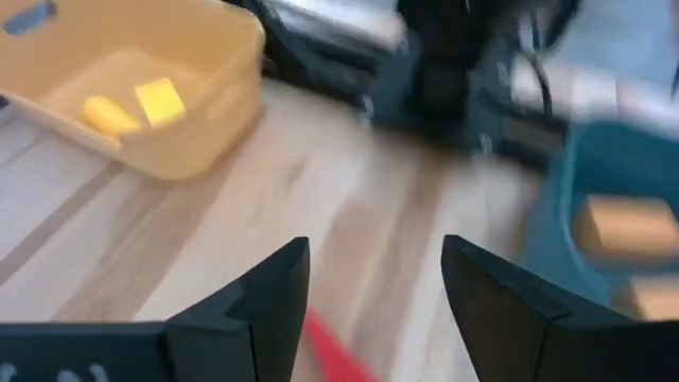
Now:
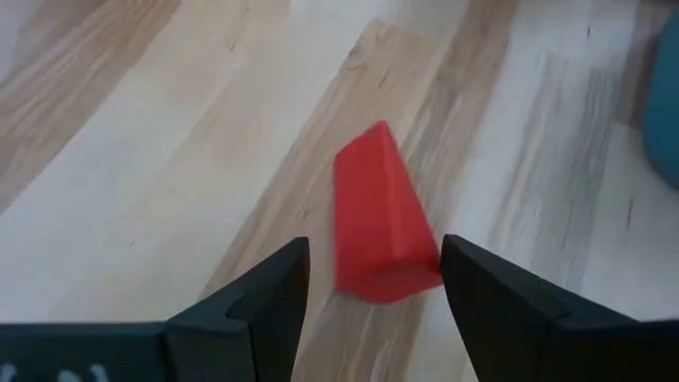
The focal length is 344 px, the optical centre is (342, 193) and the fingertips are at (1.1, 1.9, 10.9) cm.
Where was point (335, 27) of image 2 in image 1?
[320, 206]
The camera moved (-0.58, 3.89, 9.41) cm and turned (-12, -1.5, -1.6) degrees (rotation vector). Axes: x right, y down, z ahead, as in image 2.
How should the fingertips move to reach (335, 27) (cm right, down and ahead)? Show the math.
Match in image 1: (320, 206)
Lens distortion: small
Corrected for the turn = (320, 206) rotated by (12, 1.5, 1.6) degrees = (329, 133)
Shift in y = 133 - 27 = 106 px
Pixels from centre = 133 - 193 = -60 px
Depth = (focal length · move down - pixels from centre · move ahead) / shift = (344 · 3.89 - (-60) · 9.41) / 106 = (1338.16 - (-564.6)) / 106 = 1902.76 / 106 = 18.0 cm
Right of the camera = (x - centre x) · depth / focal length = (335 - 342) · 18.0 / 344 = -0.4 cm
Down from the camera = (y - centre y) · depth / focal length = (27 - 193) · 18.0 / 344 = -8.7 cm
Offset = (right, down, depth) - fingertips = (-0.4, -8.7, 18.0) - (1.1, 1.9, 10.9) = (-1.5, -10.6, 7.1) cm
Is that point where the fingertips would close? no
